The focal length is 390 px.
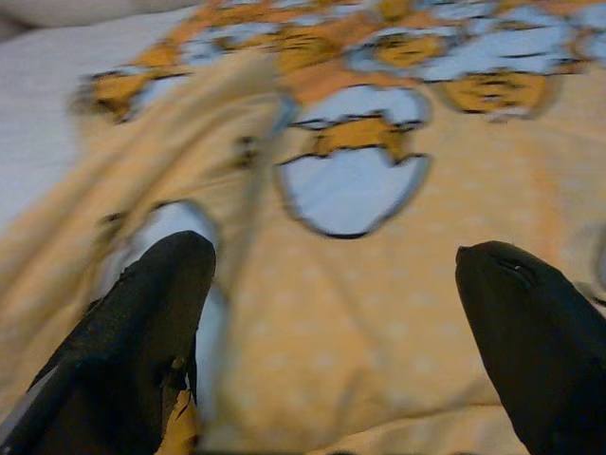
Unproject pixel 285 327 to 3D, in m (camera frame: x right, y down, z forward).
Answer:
(-0.011, 0.066, 0.257)

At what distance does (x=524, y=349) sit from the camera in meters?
0.073

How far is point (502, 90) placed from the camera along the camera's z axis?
0.422 m

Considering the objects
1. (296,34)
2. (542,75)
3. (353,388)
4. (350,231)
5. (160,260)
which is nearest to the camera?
(160,260)

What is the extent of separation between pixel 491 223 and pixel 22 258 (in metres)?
0.356

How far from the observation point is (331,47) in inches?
24.26

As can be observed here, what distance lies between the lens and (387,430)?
0.221m

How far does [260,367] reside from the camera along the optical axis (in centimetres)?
24.3

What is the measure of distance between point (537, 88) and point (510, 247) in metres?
0.414

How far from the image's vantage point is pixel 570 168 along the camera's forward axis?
0.307 meters

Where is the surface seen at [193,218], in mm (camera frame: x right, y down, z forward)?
(-81, -7, 288)

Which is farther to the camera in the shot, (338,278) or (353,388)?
(338,278)

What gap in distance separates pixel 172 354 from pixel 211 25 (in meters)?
0.984

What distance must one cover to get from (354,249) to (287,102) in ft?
0.810

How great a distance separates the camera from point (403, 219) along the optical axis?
1.003 feet

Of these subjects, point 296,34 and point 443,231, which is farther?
point 296,34

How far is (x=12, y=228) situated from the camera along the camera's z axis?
0.318 m

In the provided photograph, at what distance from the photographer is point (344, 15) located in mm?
787

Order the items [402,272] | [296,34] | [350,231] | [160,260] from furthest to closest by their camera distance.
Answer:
1. [296,34]
2. [350,231]
3. [402,272]
4. [160,260]

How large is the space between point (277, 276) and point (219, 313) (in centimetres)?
5.2

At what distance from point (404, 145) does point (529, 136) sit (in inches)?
4.38

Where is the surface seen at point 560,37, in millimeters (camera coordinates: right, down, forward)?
(337, -249, 506)

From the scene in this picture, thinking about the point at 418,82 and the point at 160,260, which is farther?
the point at 418,82
